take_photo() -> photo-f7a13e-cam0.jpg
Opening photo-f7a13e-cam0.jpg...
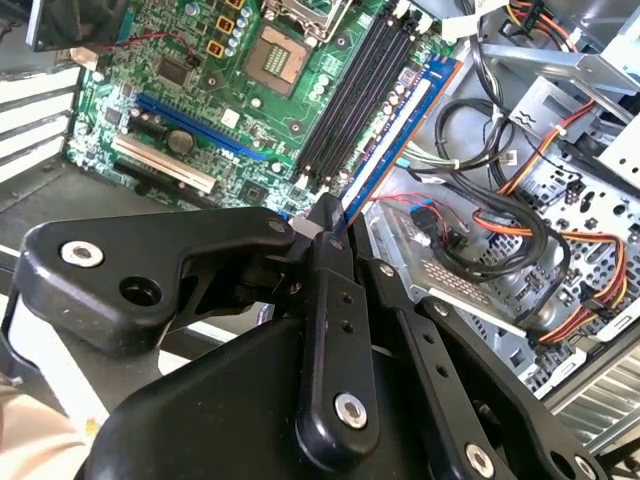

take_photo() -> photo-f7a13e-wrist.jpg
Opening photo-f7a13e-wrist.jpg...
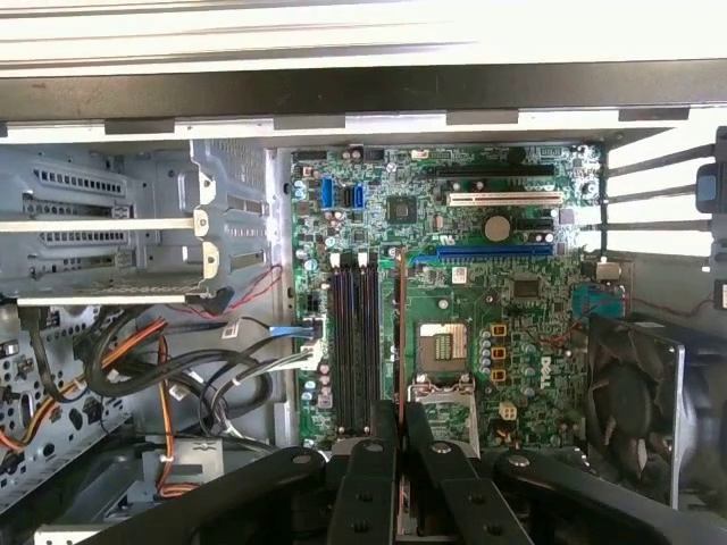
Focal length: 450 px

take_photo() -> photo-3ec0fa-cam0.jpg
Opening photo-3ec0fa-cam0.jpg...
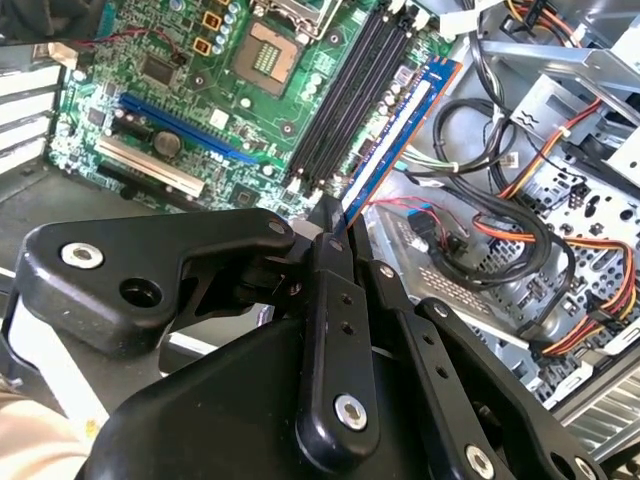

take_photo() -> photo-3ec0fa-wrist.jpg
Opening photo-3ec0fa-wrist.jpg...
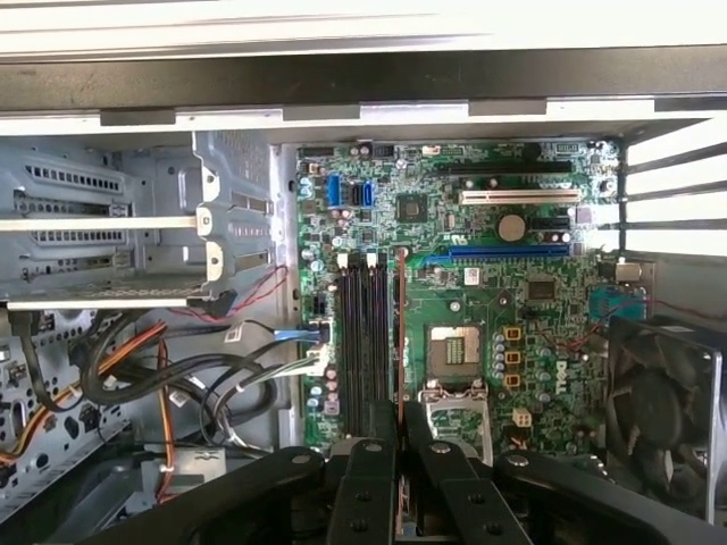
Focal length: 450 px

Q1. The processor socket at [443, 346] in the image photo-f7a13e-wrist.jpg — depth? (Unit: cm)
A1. 36.4

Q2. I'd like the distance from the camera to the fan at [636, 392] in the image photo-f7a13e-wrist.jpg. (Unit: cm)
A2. 25.7

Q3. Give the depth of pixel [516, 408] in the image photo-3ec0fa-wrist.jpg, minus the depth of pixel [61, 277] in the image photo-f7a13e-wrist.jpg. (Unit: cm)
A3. 7.0

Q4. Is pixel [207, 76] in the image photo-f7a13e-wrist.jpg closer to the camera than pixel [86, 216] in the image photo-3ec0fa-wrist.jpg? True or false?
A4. True

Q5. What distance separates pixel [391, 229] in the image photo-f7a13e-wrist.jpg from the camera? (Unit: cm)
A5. 35.5

